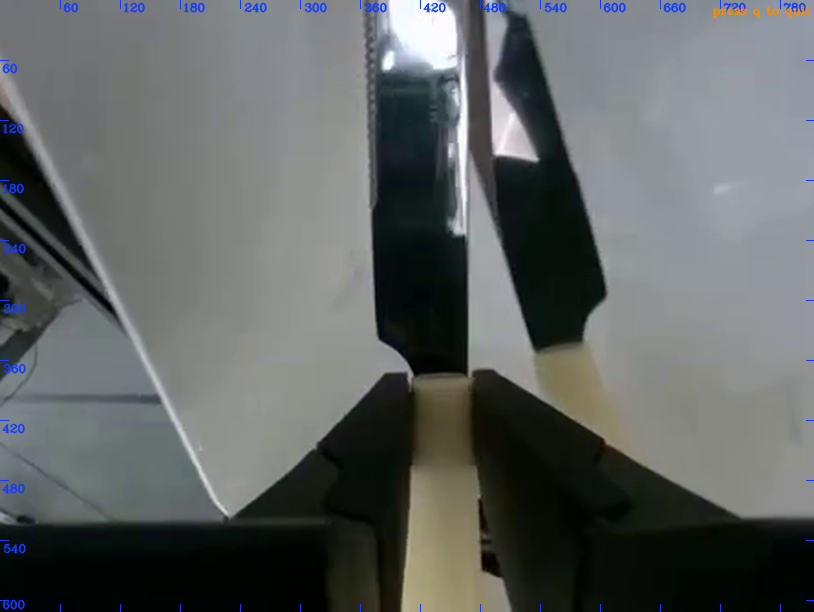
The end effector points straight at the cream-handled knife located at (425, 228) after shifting 0.1 inches to the left and 1.3 inches up.
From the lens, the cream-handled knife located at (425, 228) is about 3.5 inches away.
